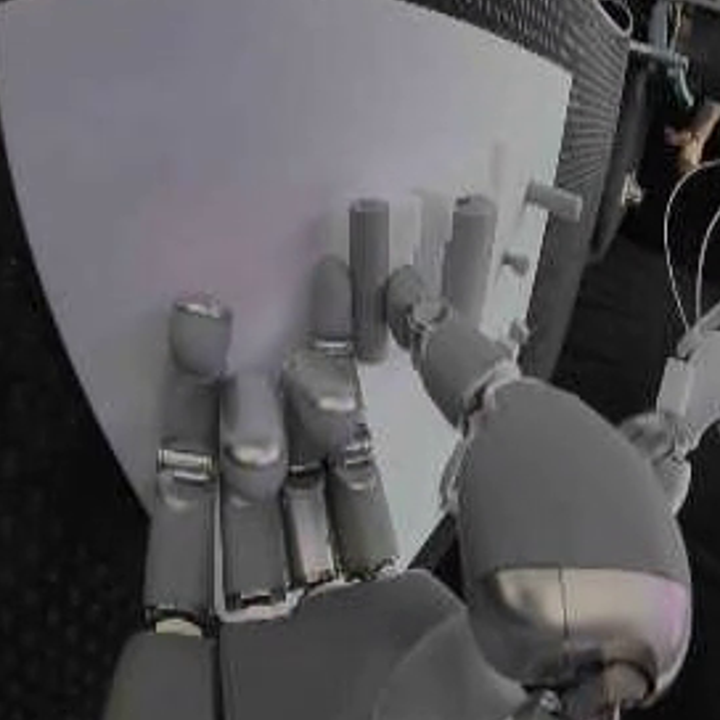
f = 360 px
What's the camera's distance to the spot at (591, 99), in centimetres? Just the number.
34.0
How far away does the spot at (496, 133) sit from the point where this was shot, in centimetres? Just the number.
19.3
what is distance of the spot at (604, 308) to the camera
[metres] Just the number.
1.660
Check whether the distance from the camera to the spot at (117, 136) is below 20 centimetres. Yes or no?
Yes
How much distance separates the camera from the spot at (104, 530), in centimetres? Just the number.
10.3
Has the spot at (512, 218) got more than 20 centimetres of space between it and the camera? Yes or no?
Yes
